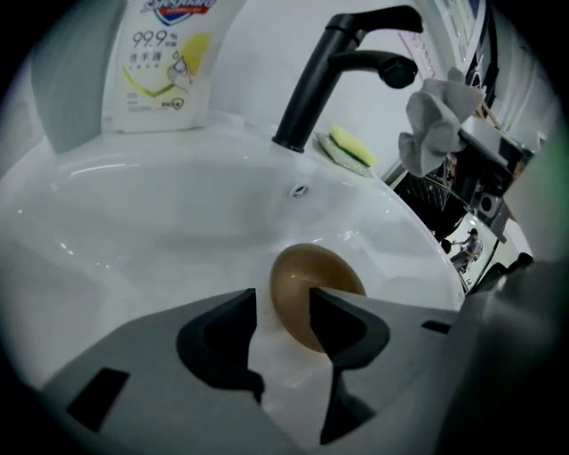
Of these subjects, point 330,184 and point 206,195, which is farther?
point 330,184

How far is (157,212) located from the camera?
0.092m

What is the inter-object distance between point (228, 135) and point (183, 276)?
0.154 metres

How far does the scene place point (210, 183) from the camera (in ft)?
0.338

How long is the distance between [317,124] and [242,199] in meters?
0.229

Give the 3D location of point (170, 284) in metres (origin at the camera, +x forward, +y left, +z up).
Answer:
(0.109, 0.117, -0.063)

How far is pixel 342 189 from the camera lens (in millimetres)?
193

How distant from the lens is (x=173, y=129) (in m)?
0.080

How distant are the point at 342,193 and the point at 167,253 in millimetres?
244

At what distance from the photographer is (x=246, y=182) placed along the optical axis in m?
0.118

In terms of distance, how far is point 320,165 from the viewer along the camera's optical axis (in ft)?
0.521

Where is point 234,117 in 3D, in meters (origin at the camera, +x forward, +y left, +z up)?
(0.144, 0.064, 0.142)

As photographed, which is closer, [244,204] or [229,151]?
[229,151]

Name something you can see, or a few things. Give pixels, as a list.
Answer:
- bowl [299,275]

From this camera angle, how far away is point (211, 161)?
0.309ft

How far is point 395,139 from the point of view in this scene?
311 millimetres

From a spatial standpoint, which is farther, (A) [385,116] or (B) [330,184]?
(A) [385,116]

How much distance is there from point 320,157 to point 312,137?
75mm
